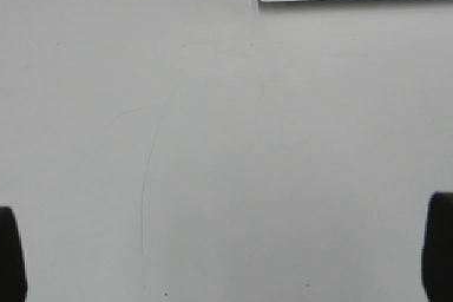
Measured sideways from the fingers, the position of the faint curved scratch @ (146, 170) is 2.1 in to the left.
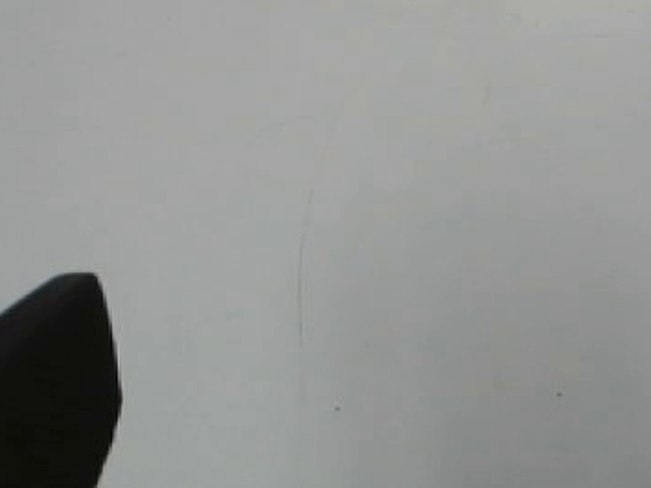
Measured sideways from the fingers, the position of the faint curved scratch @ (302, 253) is 2.1 in to the left.
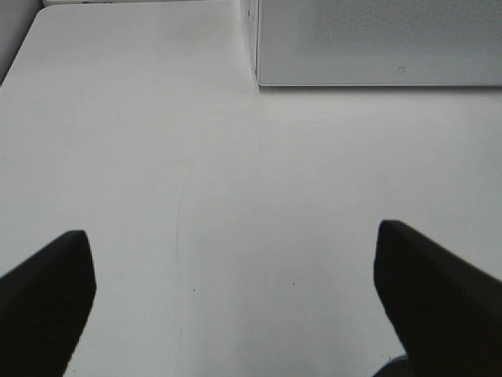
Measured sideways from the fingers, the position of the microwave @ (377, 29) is 6.5 in to the right.
